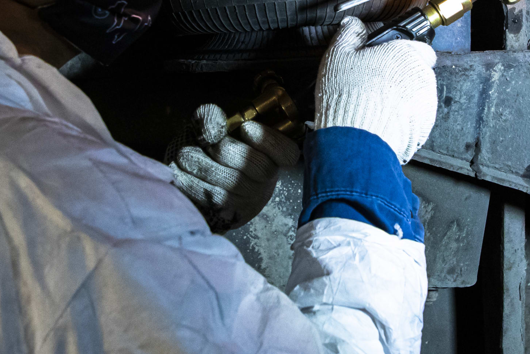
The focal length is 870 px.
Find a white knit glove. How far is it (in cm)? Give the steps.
Location: (378, 88)
Edge pixels: (326, 51), (431, 126)
Span in the image = √((431 − 326)² + (126 − 51)²) = 129 px
Real span ≈ 10.9 cm
Depth = focal length × real span ÷ span in the image = 870 × 10.9 ÷ 129 = 73.5 cm
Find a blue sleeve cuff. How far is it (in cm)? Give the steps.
Location: (358, 182)
Edge pixels: (306, 146), (421, 227)
Span in the image = √((421 − 306)² + (227 − 146)²) = 141 px
Real span ≈ 10.7 cm
Depth = focal length × real span ÷ span in the image = 870 × 10.7 ÷ 141 = 66.0 cm
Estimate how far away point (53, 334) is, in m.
0.431
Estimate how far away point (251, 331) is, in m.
0.462
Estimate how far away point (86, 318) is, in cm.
43.4
